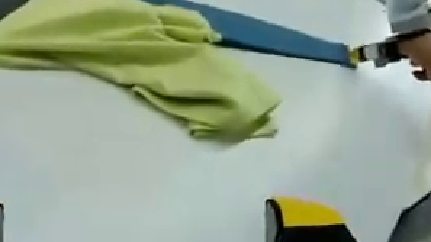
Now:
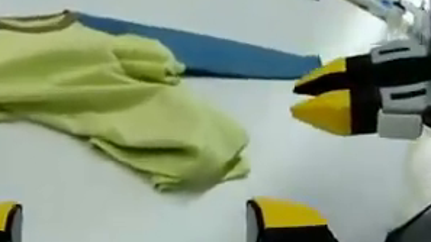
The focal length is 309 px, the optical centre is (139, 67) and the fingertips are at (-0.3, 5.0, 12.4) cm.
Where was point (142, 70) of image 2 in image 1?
[183, 34]
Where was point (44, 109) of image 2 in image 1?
[91, 59]
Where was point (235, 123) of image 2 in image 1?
[268, 86]
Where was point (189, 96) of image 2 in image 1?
[227, 58]
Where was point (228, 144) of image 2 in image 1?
[260, 102]
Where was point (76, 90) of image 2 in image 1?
[122, 45]
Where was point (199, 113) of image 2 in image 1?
[236, 72]
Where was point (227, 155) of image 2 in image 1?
[258, 112]
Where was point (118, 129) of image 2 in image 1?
[160, 80]
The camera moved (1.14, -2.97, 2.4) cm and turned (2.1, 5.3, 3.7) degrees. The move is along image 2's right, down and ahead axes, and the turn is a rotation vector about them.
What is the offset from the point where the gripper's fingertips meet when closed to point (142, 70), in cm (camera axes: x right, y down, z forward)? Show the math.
Match in image 1: (183, 34)
Lens distortion: small
Without the rotation = (183, 34) rotated by (-2.1, -5.3, -3.7) degrees = (152, 44)
Disparity in y = 44 - 70 = -26 px
Pixels from centre = 44 - 67 = -23 px
Depth = (focal length * move down - pixels from centre * move ahead) / disparity = (309 * (-2.97) - (-23) * 2.4) / (-26) = (-917.73 - (-55.2)) / (-26) = -862.53 / (-26) = 33.2 cm
Right of the camera = (x - centre x) * depth / focal length = (142 - 139) * 33.2 / 309 = 0.3 cm
Down from the camera = (y - centre y) * depth / focal length = (70 - 67) * 33.2 / 309 = 0.3 cm
From the fingertips = (right, down, depth) - fingertips = (0.3, 0.3, 33.2) - (-0.3, 5.0, 12.4) = (0.6, -4.7, 20.8) cm
Between the fingers? no
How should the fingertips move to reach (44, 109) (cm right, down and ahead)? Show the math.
Match in image 1: (91, 59)
Lens distortion: small
Without the rotation = (91, 59) rotated by (-2.1, -5.3, -3.7) degrees = (61, 74)
Disparity in y = 74 - 109 = -35 px
Pixels from centre = 74 - 67 = 7 px
Depth = (focal length * move down - pixels from centre * move ahead) / disparity = (309 * (-2.97) - 7 * 2.4) / (-35) = (-917.73 - 16.8) / (-35) = -934.53 / (-35) = 26.7 cm
Right of the camera ~ -8.5 cm
Down from the camera ~ 3.8 cm
From the fingertips = (right, down, depth) - fingertips = (-8.5, 3.8, 26.7) - (-0.3, 5.0, 12.4) = (-8.2, -1.2, 14.3) cm
Between the fingers? no
